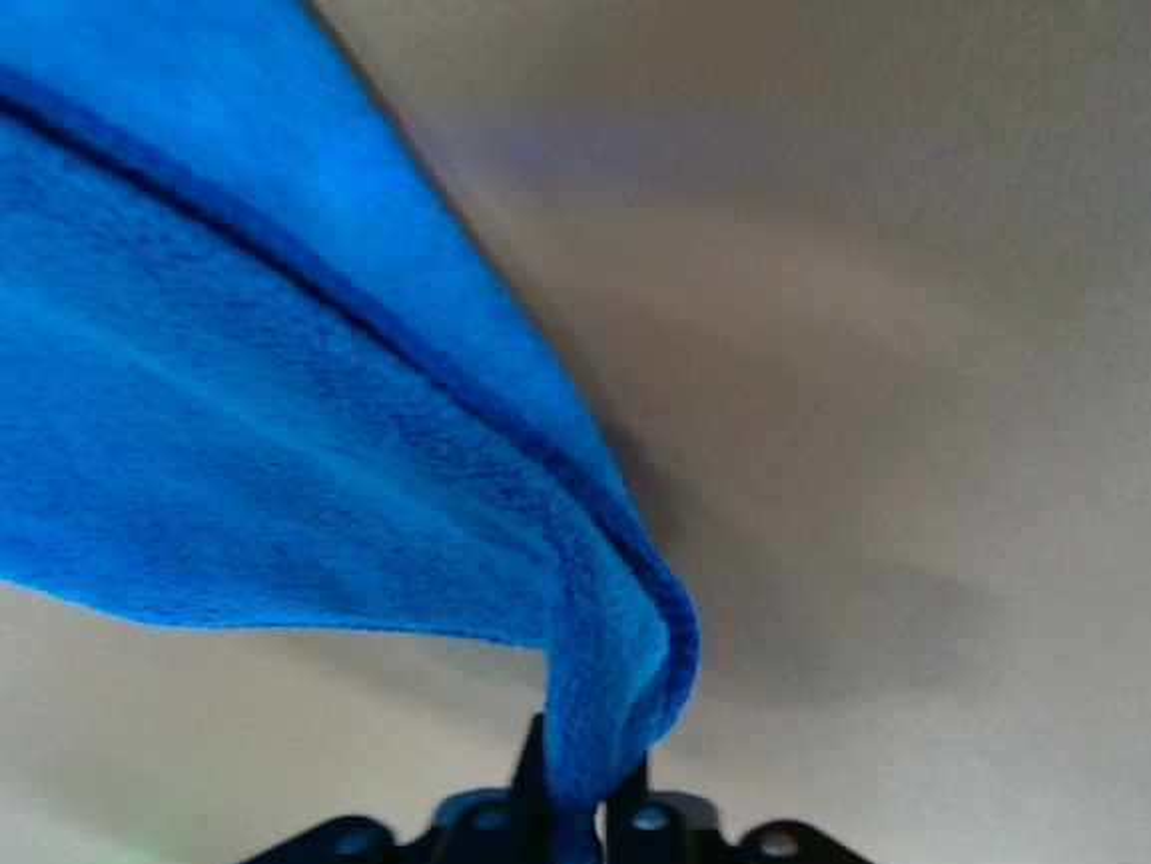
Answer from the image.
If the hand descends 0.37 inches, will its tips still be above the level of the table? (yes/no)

yes

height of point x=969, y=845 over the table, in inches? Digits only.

0.0

